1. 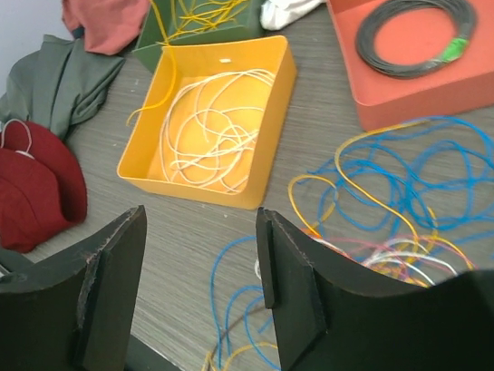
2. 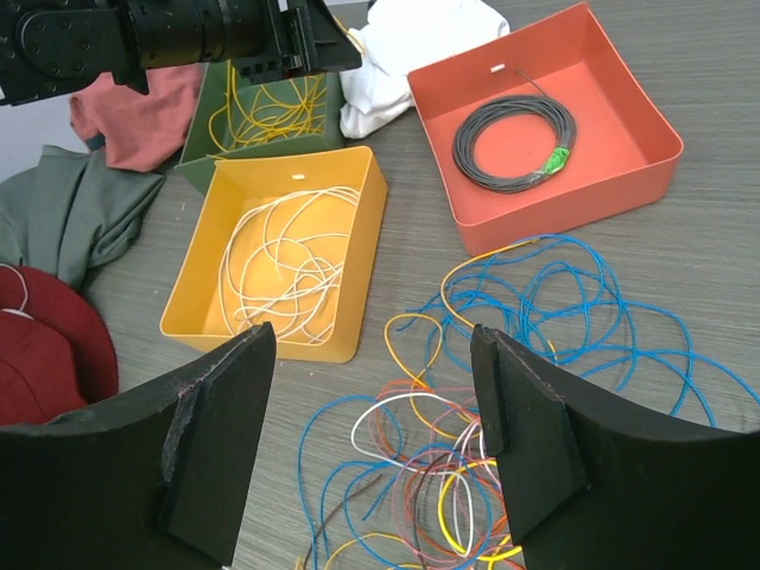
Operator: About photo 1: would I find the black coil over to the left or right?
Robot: Right.
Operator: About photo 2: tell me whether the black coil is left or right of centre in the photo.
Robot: Right.
